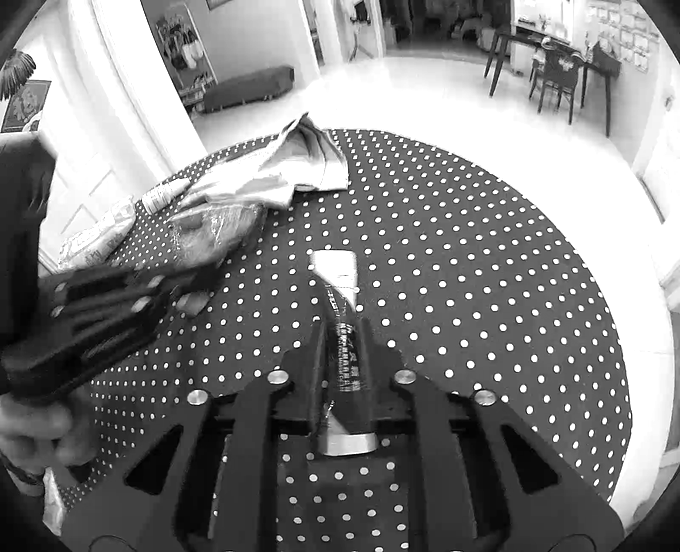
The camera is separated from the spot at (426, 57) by 3.2 m.
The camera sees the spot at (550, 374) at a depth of 0.1 m.
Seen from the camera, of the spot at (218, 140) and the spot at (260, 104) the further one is the spot at (260, 104).
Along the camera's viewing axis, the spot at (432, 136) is 1.6 m out.
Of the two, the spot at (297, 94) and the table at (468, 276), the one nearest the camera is the table at (468, 276).
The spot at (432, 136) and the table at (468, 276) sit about 1.8 m from each other.
